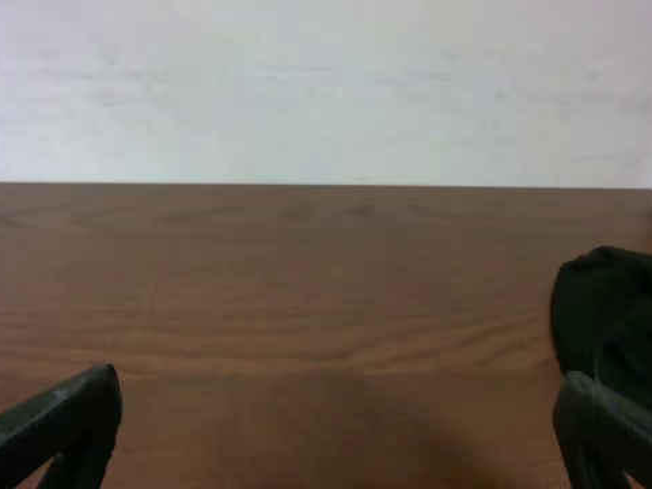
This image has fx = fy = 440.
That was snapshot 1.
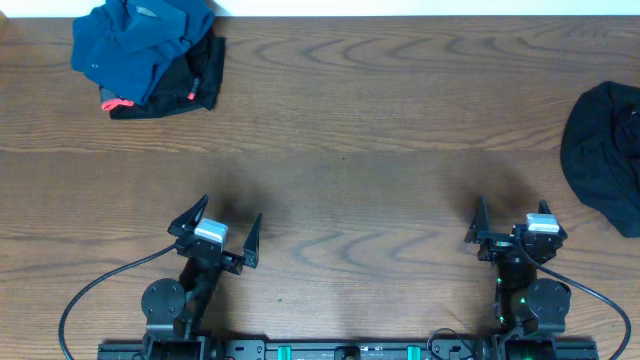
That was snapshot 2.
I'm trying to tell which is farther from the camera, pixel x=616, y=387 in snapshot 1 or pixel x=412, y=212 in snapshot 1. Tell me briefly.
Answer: Farther: pixel x=412, y=212 in snapshot 1
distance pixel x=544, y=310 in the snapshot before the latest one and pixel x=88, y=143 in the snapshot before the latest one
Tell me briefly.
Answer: About 57.4 cm.
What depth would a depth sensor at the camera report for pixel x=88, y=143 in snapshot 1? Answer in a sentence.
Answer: I'd estimate 58.0 cm.
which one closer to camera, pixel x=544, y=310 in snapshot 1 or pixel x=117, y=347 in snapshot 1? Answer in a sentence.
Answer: The nearer one is pixel x=117, y=347 in snapshot 1.
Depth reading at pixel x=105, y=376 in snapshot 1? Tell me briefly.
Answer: Approximately 9.2 cm.
